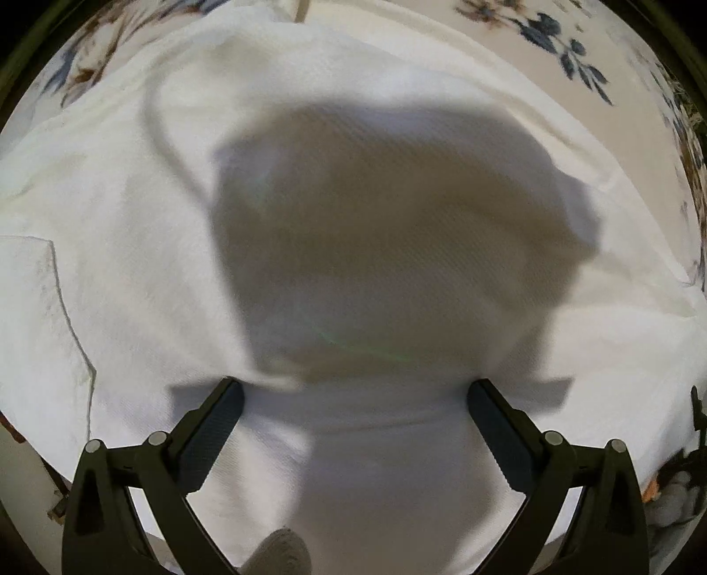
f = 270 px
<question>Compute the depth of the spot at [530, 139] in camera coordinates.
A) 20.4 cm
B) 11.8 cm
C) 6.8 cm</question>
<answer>C</answer>
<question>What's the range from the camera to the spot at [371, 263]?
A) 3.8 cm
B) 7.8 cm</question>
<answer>B</answer>
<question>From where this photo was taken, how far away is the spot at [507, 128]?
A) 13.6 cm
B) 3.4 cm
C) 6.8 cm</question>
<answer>C</answer>
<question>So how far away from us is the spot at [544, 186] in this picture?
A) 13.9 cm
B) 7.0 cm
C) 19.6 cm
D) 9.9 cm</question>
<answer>B</answer>
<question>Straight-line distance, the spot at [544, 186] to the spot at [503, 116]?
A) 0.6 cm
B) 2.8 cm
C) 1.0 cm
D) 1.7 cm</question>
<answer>B</answer>
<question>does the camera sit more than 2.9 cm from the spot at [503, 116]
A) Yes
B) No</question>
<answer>A</answer>
